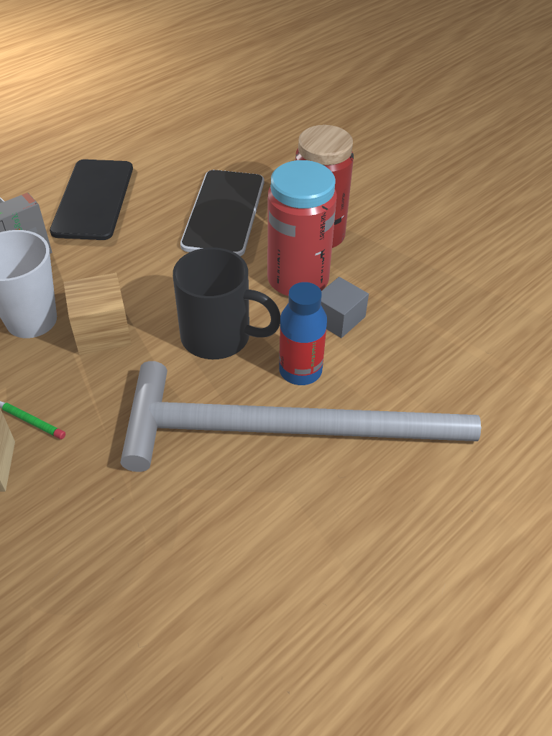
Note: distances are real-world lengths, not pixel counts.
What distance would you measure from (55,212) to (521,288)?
0.563m

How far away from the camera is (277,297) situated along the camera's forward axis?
81.7 centimetres

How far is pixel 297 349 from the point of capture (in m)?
0.696

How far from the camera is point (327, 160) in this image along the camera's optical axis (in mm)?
773

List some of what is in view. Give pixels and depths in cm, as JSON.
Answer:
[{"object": "phone", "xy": [223, 211], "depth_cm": 90.2}, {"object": "pen", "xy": [32, 420], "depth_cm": 69.3}]

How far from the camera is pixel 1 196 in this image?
3.048 feet

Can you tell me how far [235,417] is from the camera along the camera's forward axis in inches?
26.74

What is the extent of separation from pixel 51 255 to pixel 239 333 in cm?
26.9

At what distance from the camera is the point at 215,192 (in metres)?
0.927

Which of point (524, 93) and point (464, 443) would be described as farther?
point (524, 93)

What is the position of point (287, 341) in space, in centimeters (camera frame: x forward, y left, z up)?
(69.6, -1.0, 2.5)

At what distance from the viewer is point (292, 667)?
556 mm

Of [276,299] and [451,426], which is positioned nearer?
[451,426]

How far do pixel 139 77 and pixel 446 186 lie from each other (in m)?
0.506

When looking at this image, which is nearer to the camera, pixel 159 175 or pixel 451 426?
pixel 451 426

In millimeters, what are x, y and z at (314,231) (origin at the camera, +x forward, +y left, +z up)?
(742, -39, 138)

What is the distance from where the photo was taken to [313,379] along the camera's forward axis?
734 mm

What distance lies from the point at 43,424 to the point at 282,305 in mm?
281
